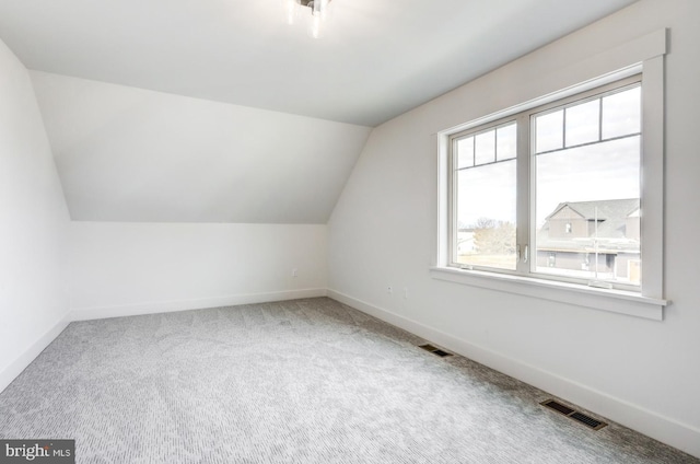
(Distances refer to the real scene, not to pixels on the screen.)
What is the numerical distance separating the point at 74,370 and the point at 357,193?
366 centimetres

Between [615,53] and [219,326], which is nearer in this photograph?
[615,53]

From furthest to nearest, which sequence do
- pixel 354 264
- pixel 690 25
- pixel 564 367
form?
1. pixel 354 264
2. pixel 564 367
3. pixel 690 25

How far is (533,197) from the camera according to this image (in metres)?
2.92

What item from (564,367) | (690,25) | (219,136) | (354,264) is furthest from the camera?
(354,264)

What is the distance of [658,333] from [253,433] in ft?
7.93

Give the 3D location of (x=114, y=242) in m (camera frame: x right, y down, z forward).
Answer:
(-3.07, 0.14, 4.73)

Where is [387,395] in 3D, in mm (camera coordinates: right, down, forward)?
(270, 1168, 2596)

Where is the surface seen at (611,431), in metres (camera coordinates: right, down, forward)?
(1.56, 1.19, 2.16)

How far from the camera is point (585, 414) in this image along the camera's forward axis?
235 centimetres

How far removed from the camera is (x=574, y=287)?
2.49 m

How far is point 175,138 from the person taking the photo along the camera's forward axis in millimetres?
4035

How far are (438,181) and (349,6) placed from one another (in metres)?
1.96

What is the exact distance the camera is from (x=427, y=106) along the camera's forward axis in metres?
3.85

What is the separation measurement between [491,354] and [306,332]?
196 centimetres

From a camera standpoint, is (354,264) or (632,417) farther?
(354,264)

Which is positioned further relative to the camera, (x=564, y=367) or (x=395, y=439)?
(x=564, y=367)

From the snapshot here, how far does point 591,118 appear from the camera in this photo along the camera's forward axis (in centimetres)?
256

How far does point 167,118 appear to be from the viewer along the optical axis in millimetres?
3805

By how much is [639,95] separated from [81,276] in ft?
19.1

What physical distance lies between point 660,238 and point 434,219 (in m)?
1.89

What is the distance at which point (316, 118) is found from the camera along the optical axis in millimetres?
4422

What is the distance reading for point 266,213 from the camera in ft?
18.1
